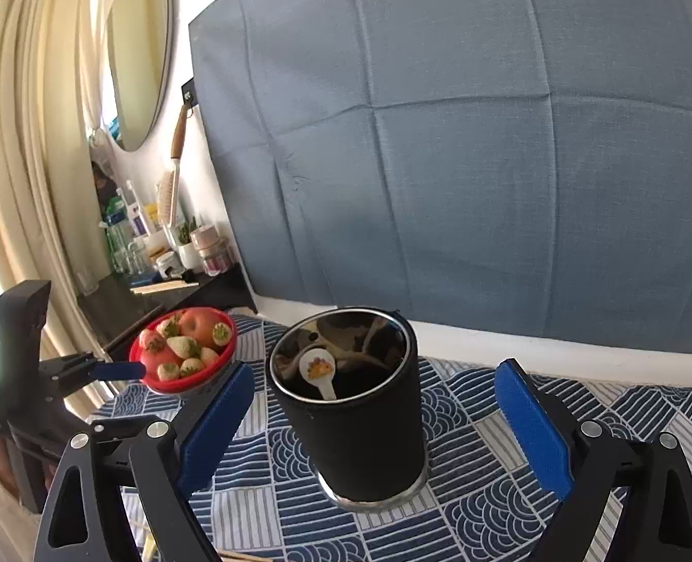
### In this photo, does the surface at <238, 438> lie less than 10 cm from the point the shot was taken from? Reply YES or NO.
NO

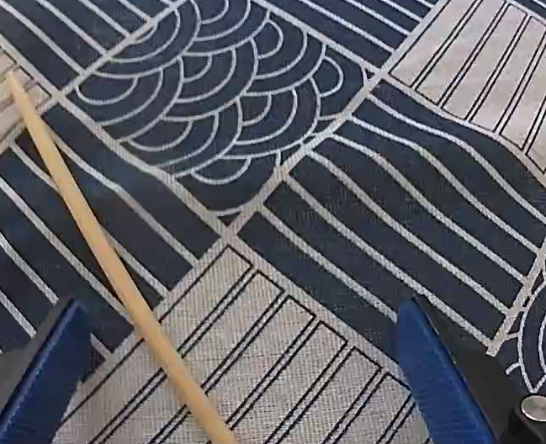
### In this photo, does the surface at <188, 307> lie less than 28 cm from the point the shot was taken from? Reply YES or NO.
YES

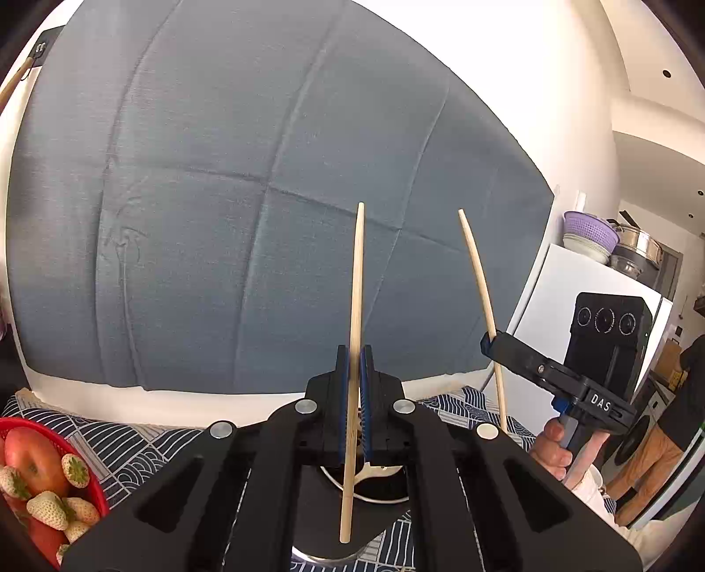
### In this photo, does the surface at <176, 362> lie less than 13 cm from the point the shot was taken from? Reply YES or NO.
NO

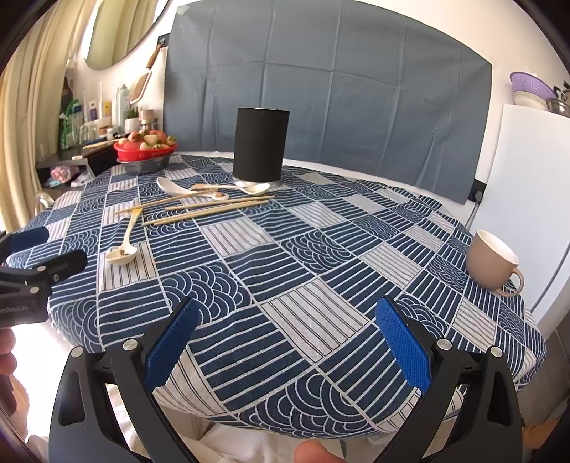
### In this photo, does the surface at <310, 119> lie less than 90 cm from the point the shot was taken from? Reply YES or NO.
YES

